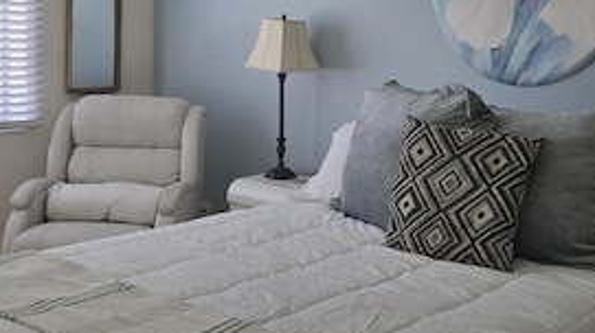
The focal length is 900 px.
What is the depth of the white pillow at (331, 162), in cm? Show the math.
Endpoints: (347, 122), (328, 203)
Actual span ≈ 33.8 cm
Span in the image = √((347 − 328)² + (203 − 122)²) = 83 px
Distance = focal length × actual span / span in the image = 900 × 33.8 / 83 = 366.5 cm
